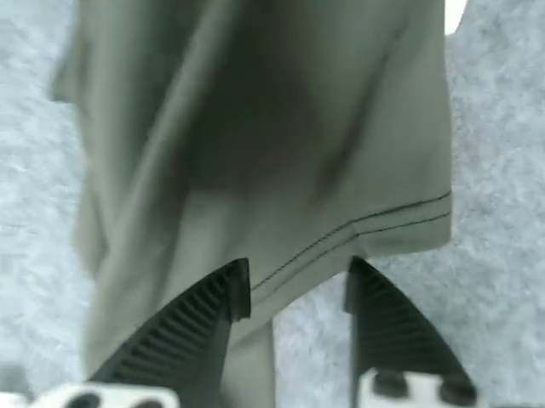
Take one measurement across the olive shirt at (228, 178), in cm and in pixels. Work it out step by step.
Actual span ≈ 17.9 cm
Edges: (83, 187), (450, 165)
Span in pixels = √((450 - 83)² + (187 - 165)²) = 368 px
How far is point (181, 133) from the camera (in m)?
0.17
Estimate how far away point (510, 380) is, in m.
0.18
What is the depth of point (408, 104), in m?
0.16
